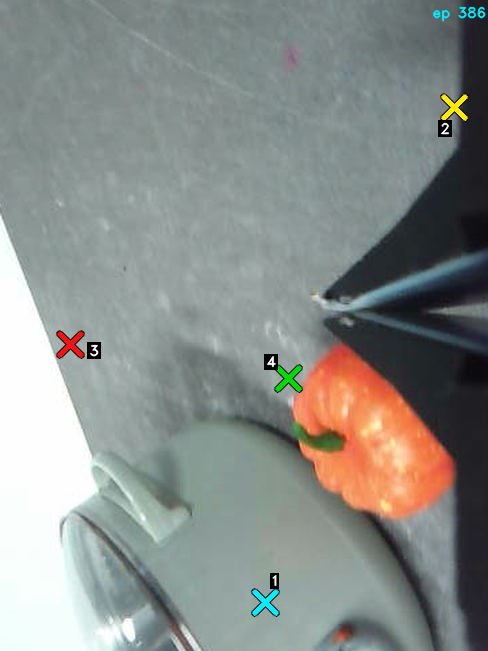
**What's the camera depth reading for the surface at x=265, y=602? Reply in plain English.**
Depth: 317 millimeters.

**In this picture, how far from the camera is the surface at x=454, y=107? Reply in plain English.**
Somewhere near 229 millimeters.

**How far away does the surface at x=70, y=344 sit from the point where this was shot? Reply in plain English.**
Looks like 707 millimeters.

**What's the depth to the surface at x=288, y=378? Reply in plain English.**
Maybe 390 millimeters.

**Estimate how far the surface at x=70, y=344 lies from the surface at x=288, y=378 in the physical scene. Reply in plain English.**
Best guess: 393 millimeters.

